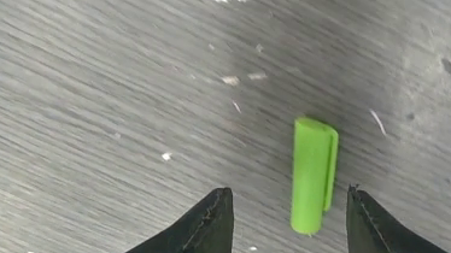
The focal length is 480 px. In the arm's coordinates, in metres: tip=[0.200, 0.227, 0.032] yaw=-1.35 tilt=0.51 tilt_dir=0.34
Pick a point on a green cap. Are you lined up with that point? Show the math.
Green cap: pixel (316, 140)
Where the gripper would land: (289, 173)
Offset right in the image: about 0.009 m
Offset up in the image: about 0.013 m
Image right, in the arm's axes = (cos(yaw), sin(yaw)) = (cos(-1.35), sin(-1.35)) = (0.219, -0.976)
Image up, in the arm's axes = (-sin(yaw), cos(yaw)) = (0.976, 0.219)
Move = offset right * image right + offset up * image up = 0.009 * (0.219, -0.976) + 0.013 * (0.976, 0.219) = (0.015, -0.006) m
Target = tip + move = (0.200, 0.227) + (0.015, -0.006) = (0.215, 0.221) m
Distance to move = sqrt(0.015^2 + (-0.006)^2) = 0.016 m
Lined up (within 0.02 m)? 0.016 < 0.02, so yes
